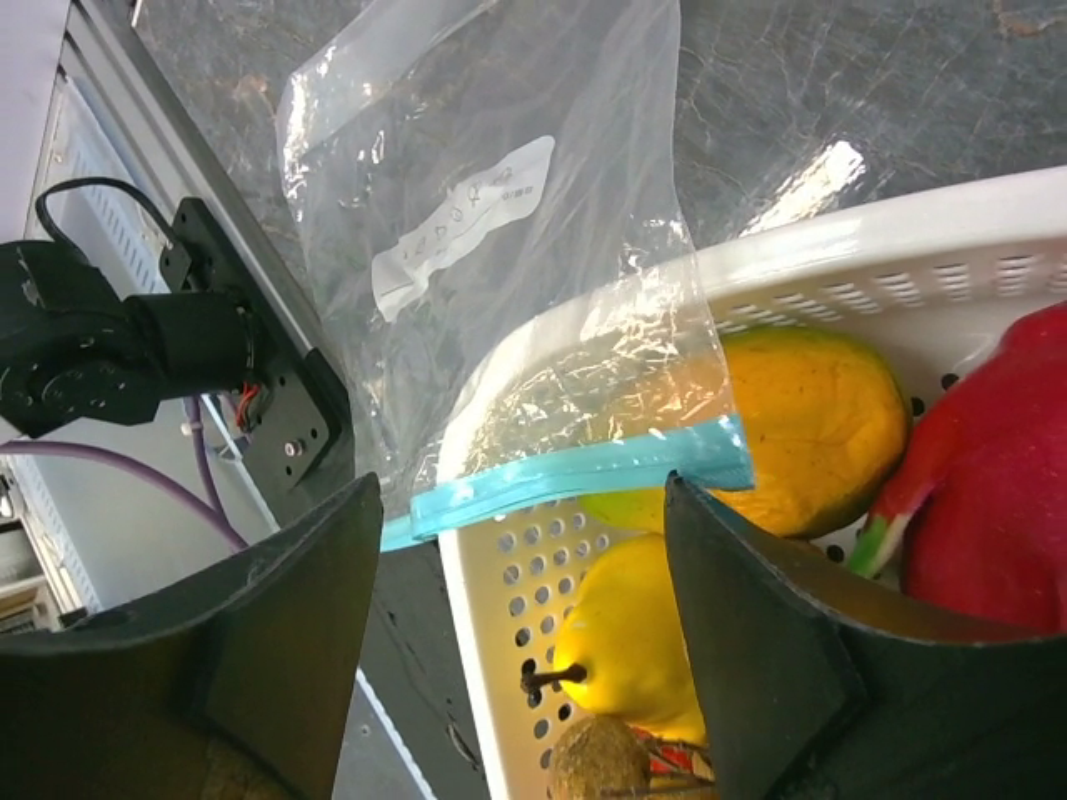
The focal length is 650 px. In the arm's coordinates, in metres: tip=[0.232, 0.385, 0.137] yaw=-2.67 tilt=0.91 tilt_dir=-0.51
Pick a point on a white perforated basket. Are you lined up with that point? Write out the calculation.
White perforated basket: at (927, 274)
Where the gripper would land, going straight down: (567, 474)
Offset right in the image ≈ 0.073 m
Offset up in the image ≈ 0.049 m
Image right, in the arm's axes = (cos(yaw), sin(yaw)) = (cos(-2.67), sin(-2.67)) = (-0.891, -0.454)
Image up, in the arm's axes = (-sin(yaw), cos(yaw)) = (0.454, -0.891)
Move = offset right × image right + offset up × image up = 0.073 × (-0.891, -0.454) + 0.049 × (0.454, -0.891) = (-0.043, -0.077) m
Goal = tip + move = (0.232, 0.385) + (-0.043, -0.077) = (0.189, 0.308) m
Length of the move = √((-0.043)² + (-0.077)²) = 0.088 m
Lined up (within 0.02 m)? 0.088 ≥ 0.02, so no
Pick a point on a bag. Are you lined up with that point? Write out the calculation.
Bag: at (479, 170)
Where the gripper would land, going straight down: (567, 474)
Offset right in the image ≈ -0.110 m
Offset up in the image ≈ 0.102 m
Image right, in the arm's axes = (cos(yaw), sin(yaw)) = (cos(-2.67), sin(-2.67)) = (-0.891, -0.454)
Image up, in the arm's axes = (-sin(yaw), cos(yaw)) = (0.454, -0.891)
Move = offset right × image right + offset up × image up = -0.110 × (-0.891, -0.454) + 0.102 × (0.454, -0.891) = (0.144, -0.041) m
Goal = tip + move = (0.232, 0.385) + (0.144, -0.041) = (0.376, 0.344) m
Length of the move = √(0.144² + (-0.041)²) = 0.150 m
Lined up (within 0.02 m)? 0.150 ≥ 0.02, so no
